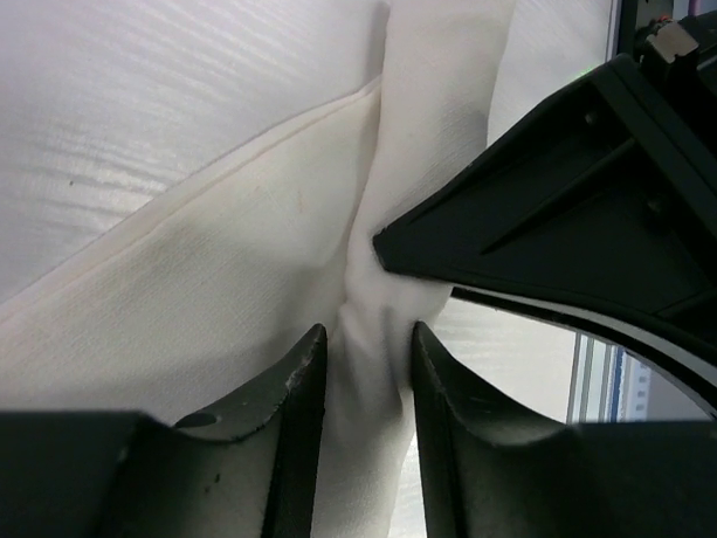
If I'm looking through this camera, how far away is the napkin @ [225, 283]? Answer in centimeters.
~13.2 centimeters
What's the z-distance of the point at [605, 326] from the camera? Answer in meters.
~0.128 meters
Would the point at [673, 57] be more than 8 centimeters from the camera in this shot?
Yep
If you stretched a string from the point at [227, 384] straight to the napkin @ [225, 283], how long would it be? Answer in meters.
~0.029 meters
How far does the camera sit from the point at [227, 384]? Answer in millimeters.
~134 millimeters
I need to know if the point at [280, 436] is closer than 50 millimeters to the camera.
Nope
